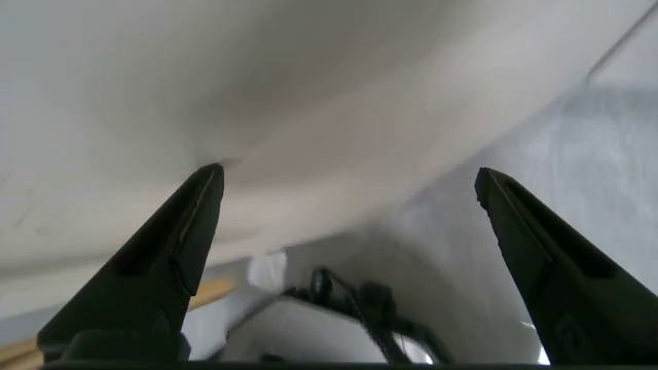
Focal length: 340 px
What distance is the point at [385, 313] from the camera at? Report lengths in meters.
Approximately 0.482 m.
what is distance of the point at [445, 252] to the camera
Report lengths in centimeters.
That's 67.0 cm.
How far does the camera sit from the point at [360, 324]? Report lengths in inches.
Maybe 19.0 in.
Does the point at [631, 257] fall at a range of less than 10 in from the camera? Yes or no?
No
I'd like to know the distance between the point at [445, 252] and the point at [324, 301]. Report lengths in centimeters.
Around 28.2 cm.
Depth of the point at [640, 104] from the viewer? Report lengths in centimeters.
About 55.0 cm from the camera.
